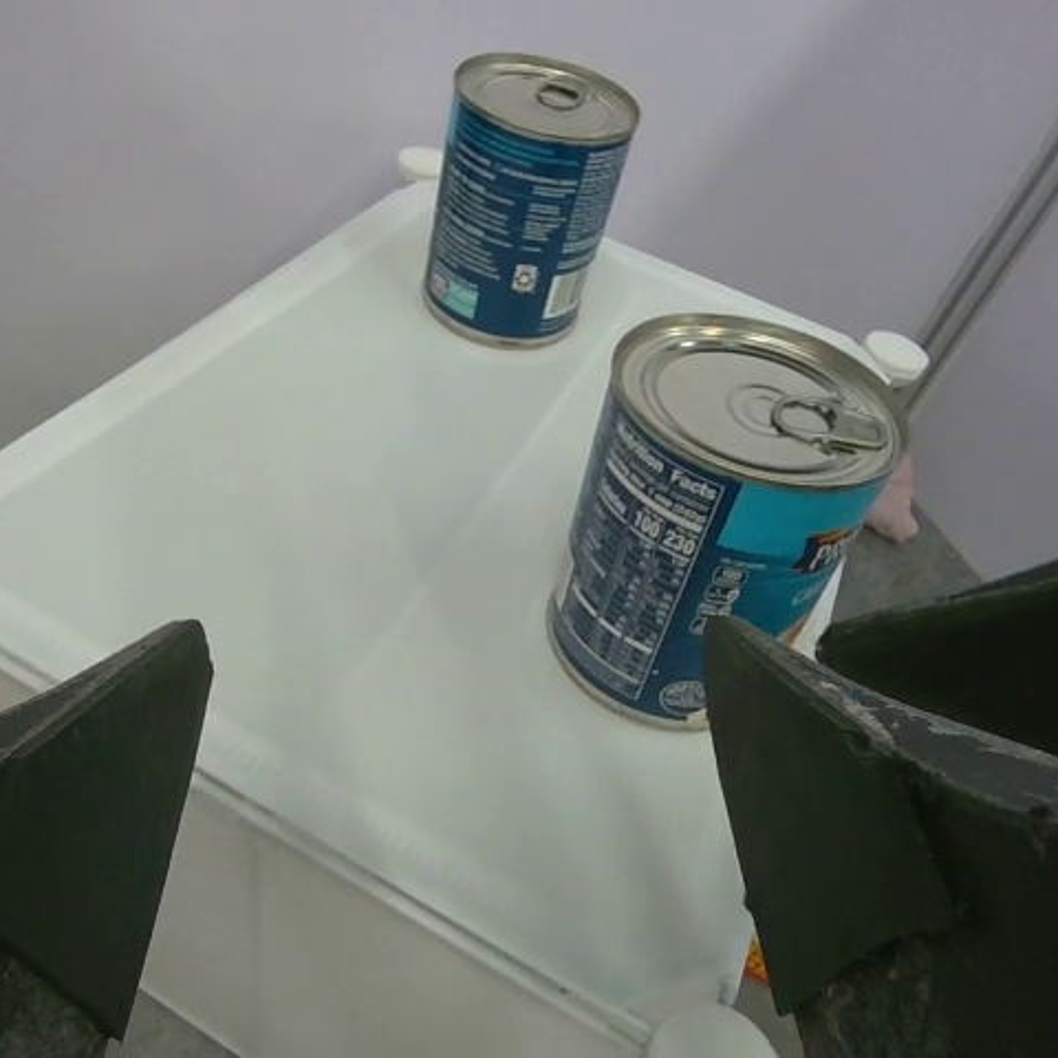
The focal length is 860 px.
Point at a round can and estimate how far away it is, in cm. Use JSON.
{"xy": [543, 126], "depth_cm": 36.4}
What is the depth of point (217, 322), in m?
0.398
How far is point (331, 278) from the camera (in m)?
0.441
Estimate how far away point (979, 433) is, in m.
0.876
